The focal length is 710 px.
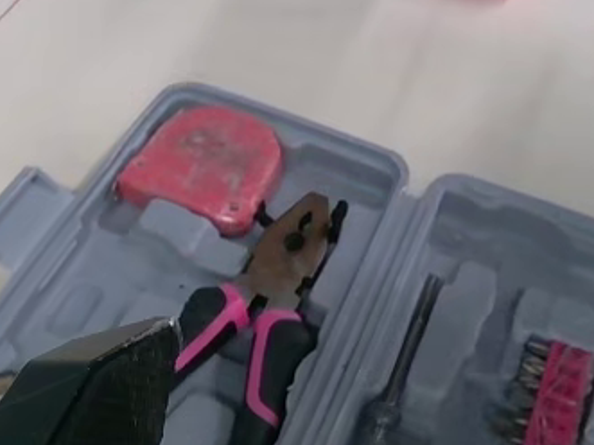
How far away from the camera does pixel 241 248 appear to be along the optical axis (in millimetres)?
285

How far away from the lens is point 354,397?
0.797 ft

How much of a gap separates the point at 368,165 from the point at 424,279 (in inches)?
2.36

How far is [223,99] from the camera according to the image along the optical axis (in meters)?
0.327

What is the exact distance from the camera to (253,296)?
0.882 ft

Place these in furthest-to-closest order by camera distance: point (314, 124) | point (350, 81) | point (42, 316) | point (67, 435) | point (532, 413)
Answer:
point (350, 81)
point (314, 124)
point (42, 316)
point (532, 413)
point (67, 435)

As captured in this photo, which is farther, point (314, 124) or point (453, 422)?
point (314, 124)

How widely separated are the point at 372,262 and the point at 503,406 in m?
0.074

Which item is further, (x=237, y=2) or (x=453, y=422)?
(x=237, y=2)

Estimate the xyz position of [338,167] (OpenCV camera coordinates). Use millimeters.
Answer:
(20, -24, 312)

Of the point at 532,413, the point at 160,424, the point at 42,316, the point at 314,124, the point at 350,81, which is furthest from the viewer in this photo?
the point at 350,81

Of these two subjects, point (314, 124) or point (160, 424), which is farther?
point (314, 124)

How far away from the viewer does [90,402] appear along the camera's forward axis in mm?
72

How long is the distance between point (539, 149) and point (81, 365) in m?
0.300

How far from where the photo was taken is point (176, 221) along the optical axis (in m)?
0.289

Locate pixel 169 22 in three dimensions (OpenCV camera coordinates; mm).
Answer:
(-64, -104, 386)

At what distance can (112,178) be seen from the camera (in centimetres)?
30.3

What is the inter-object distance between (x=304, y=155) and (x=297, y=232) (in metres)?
0.045

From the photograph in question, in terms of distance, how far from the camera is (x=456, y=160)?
0.330 metres

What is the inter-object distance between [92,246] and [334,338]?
0.104 m

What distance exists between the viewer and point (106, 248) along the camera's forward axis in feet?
0.942

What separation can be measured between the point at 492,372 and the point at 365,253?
0.068 m

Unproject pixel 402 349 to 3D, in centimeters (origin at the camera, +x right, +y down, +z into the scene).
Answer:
(4.0, 4.7, 25.7)
